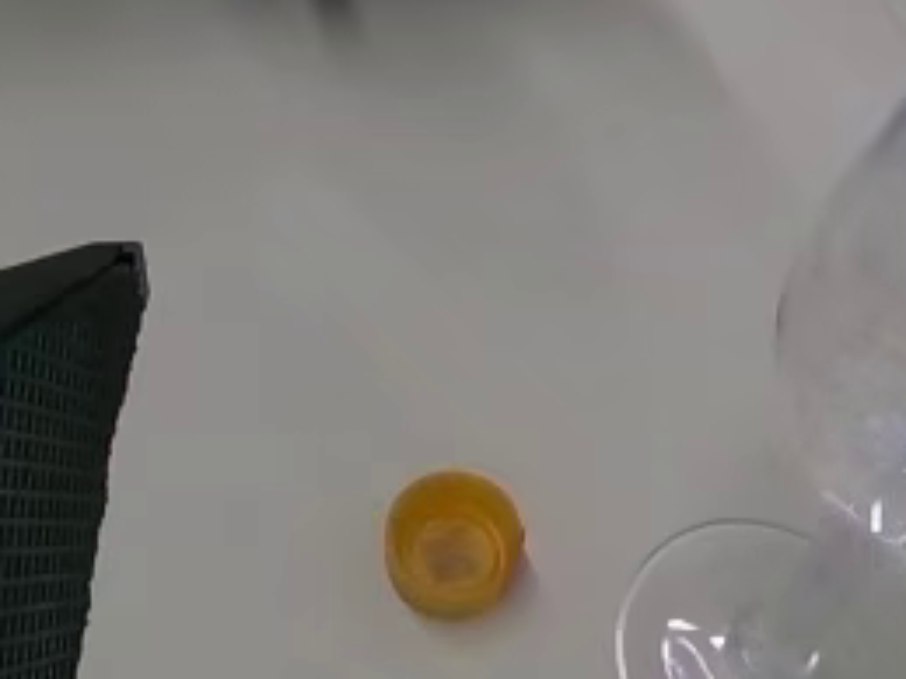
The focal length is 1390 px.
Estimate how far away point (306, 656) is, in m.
0.300
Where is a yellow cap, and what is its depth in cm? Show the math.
Location: (456, 523)
Endpoints: (454, 470), (454, 617)
Size in the image = 617 - 470 = 147 px
Real size ≈ 3.2 cm
Depth = focal length * real size / size in the image = 1390 * 3.2 / 147 = 30.3 cm
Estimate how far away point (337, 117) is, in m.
0.394
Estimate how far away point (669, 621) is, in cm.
30.3
